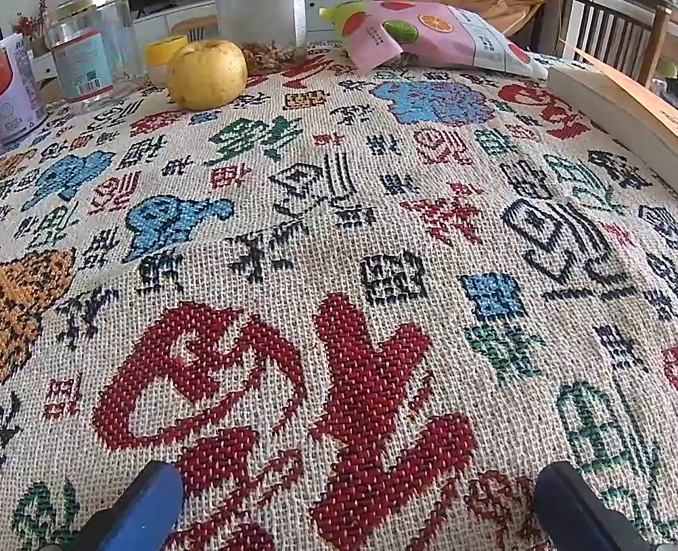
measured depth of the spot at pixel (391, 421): 0.116 m
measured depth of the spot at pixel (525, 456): 0.104 m
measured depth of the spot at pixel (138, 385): 0.128 m
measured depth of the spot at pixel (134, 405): 0.122 m
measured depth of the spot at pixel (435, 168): 0.217 m
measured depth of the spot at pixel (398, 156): 0.225 m
